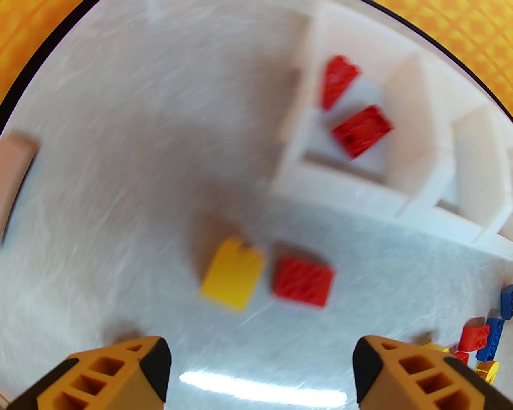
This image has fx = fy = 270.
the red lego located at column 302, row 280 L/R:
right
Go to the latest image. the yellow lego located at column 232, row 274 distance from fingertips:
3.2 in
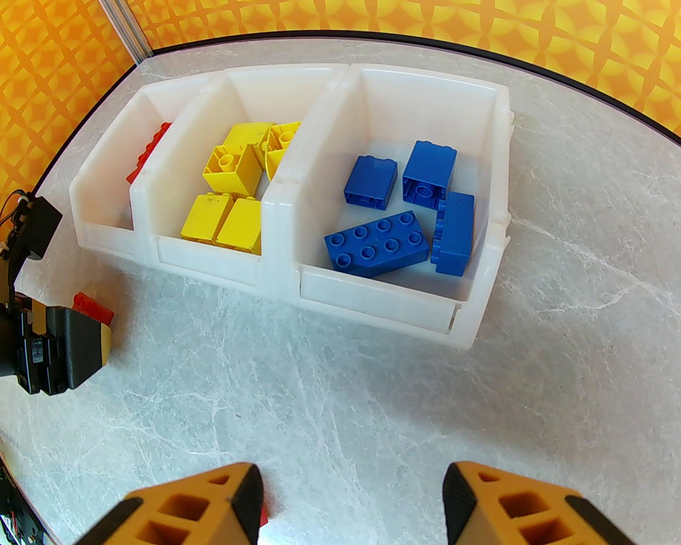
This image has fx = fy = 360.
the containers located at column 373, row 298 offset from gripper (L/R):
0.5 in to the right
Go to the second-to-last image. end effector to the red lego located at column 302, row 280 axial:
3.3 in
